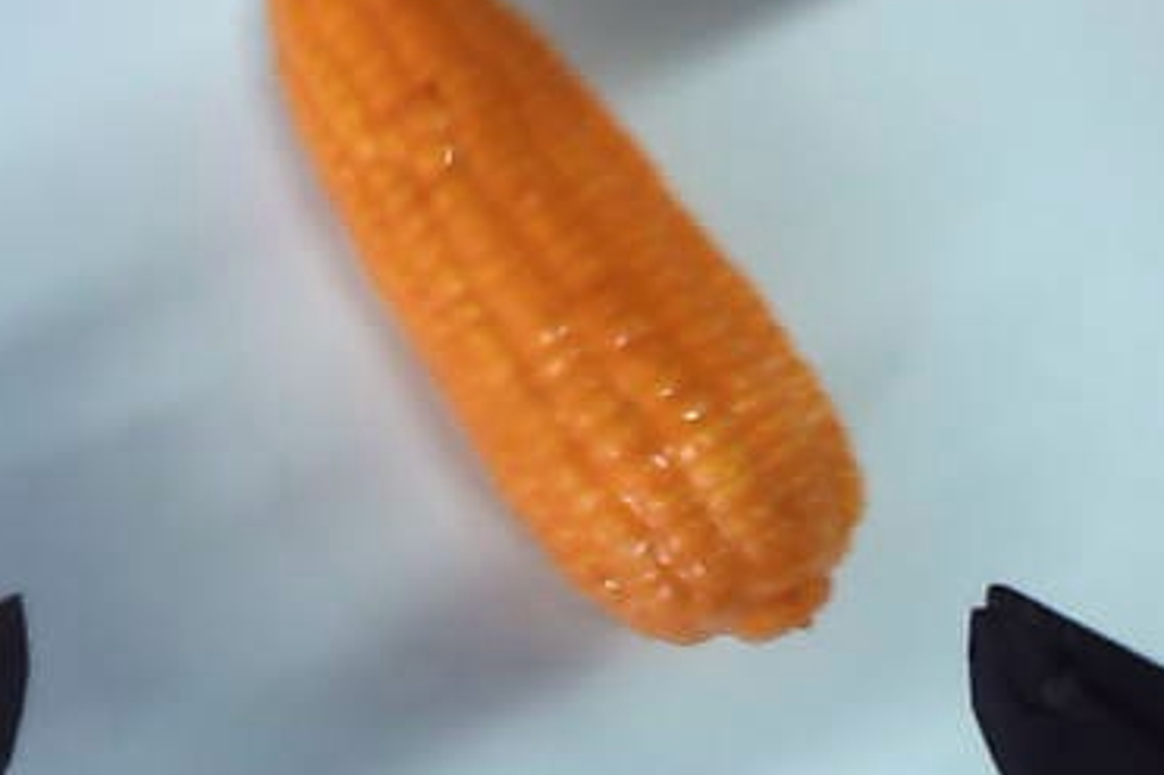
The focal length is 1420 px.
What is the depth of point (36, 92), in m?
0.261
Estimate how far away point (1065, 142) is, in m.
0.277
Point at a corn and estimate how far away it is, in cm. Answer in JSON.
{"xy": [563, 321], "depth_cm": 19.9}
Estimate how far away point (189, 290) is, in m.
0.255
